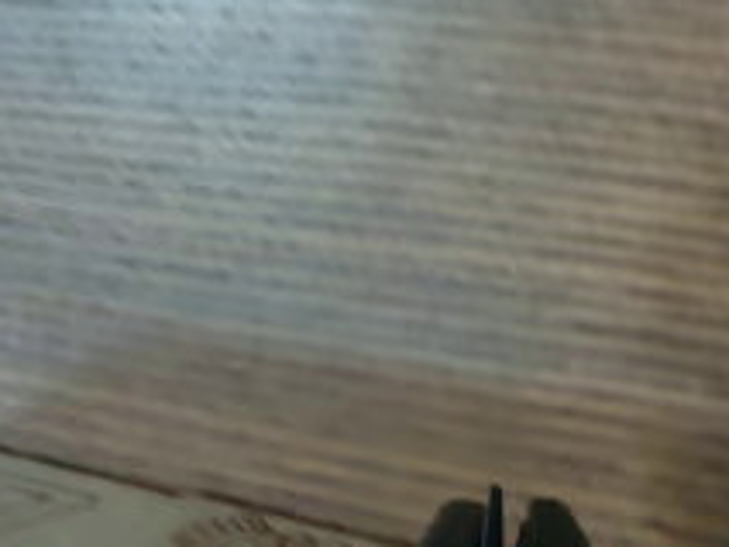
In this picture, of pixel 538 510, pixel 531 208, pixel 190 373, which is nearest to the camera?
pixel 538 510

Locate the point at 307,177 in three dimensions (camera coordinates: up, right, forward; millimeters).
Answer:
(11, -6, 123)

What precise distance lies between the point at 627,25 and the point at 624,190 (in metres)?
0.017

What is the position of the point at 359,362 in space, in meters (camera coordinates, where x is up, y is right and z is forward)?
(-0.010, 0.000, 0.127)

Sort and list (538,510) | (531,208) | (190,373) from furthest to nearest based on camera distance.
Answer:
1. (190,373)
2. (531,208)
3. (538,510)

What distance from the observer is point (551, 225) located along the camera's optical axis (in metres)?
0.114

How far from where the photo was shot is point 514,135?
0.113 meters

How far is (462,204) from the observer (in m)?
0.117

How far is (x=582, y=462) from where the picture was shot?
0.120 metres

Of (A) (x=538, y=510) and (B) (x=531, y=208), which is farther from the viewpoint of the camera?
(B) (x=531, y=208)

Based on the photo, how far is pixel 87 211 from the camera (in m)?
0.135

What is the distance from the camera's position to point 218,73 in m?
0.124

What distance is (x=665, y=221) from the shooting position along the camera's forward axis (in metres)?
0.109

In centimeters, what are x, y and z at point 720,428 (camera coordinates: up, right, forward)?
(-1.6, 3.7, 11.3)

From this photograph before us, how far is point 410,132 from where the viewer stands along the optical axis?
0.384 ft

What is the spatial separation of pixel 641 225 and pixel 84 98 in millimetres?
65

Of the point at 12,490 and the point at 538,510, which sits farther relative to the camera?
the point at 12,490

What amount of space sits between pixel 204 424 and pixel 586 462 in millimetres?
46

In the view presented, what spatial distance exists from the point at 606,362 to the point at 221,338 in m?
0.045

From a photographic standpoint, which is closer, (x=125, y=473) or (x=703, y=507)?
(x=703, y=507)

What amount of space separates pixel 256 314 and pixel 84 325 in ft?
0.076

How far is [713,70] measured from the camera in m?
0.103

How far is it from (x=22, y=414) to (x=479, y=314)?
62 millimetres
